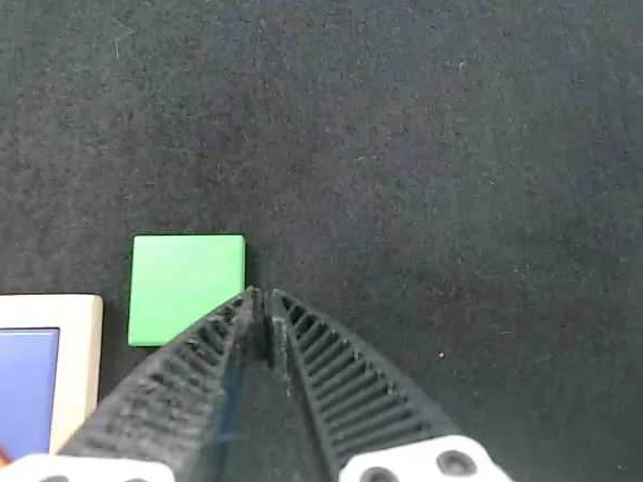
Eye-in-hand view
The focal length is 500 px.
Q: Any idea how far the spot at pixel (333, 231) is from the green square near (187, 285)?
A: Approximately 5.2 cm.
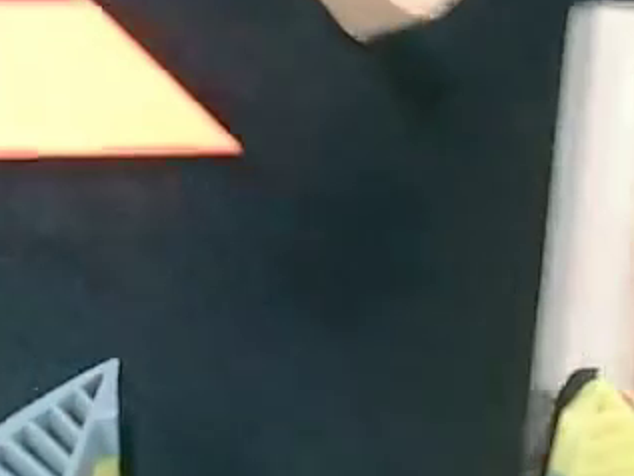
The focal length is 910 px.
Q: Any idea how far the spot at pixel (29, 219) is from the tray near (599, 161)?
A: Approximately 10.1 cm.
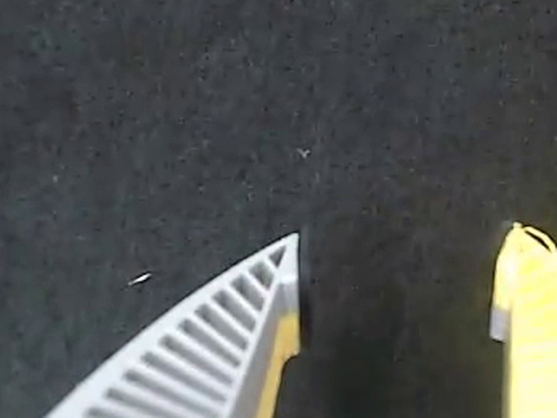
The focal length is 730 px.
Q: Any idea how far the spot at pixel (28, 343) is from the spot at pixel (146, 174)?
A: Approximately 3.9 cm.
